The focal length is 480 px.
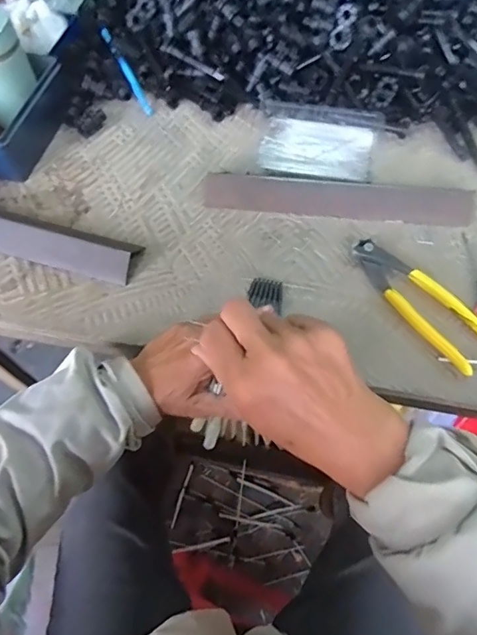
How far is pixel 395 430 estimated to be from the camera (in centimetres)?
27.3

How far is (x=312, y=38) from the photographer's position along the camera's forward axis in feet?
1.937

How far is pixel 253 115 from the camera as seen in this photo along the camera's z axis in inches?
23.56

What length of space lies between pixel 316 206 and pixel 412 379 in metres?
0.214

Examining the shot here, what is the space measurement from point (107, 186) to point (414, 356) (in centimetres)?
38.1

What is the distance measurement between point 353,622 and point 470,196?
18.24 inches

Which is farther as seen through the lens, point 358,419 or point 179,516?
point 179,516

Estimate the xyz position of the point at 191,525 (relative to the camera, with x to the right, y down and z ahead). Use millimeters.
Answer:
(-109, 486, 1131)

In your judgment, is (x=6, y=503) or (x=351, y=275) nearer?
(x=6, y=503)

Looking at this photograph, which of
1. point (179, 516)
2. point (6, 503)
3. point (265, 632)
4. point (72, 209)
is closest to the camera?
point (6, 503)

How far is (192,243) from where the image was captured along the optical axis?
0.514m

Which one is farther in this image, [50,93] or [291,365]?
[50,93]

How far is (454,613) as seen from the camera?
0.822 ft

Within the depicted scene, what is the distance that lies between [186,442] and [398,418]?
81.5 cm

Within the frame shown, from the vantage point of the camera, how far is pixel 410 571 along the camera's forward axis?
0.255 m

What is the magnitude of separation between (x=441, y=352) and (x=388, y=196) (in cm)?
18.7

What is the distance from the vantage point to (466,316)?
453 millimetres

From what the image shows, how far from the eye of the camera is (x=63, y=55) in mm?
612

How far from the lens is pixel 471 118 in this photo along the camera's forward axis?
1.932 ft

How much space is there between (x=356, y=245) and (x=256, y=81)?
0.842 ft

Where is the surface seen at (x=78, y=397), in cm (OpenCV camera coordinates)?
(-12.4, 6.2, 37.6)

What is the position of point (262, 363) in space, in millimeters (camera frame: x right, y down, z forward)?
(13, 24, 257)

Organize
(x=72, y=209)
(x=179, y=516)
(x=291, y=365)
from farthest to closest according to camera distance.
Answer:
(x=179, y=516)
(x=72, y=209)
(x=291, y=365)
